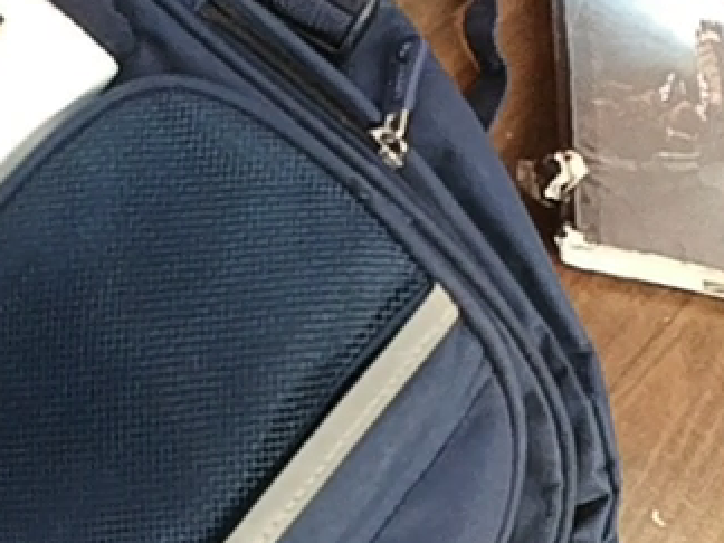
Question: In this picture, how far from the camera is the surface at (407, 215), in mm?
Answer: Roughly 202 mm from the viewpoint.

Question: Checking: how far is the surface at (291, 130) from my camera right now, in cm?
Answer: Somewhere near 19.0 cm.

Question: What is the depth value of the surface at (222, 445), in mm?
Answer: 168 mm, roughly.

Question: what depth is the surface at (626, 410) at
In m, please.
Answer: Looks like 0.264 m.

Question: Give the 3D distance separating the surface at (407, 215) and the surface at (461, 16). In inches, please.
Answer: Estimated: 5.5 in.

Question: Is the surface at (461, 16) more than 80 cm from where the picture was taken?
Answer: No

